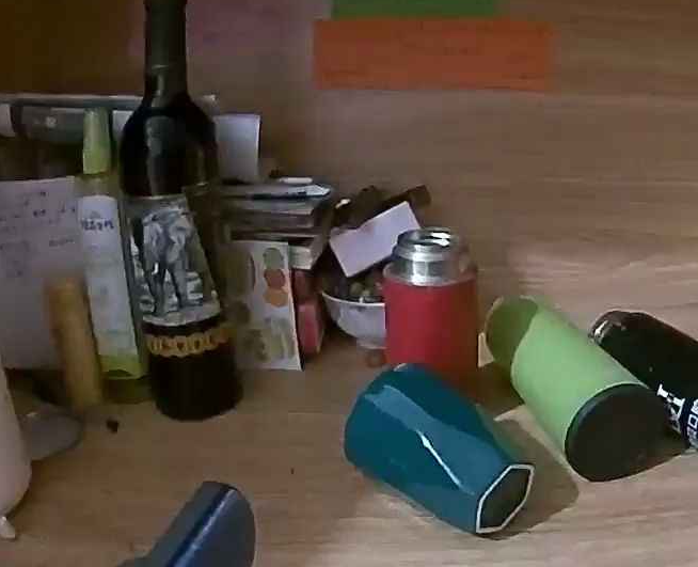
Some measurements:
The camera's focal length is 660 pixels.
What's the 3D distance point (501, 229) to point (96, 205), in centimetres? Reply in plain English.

~36 cm

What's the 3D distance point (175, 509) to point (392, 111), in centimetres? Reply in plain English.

~38 cm

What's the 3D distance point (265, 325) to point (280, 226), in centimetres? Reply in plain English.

~8 cm

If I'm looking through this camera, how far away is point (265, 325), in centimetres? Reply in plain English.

Looks like 52 cm.

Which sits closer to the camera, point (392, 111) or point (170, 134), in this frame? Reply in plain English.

That's point (170, 134).

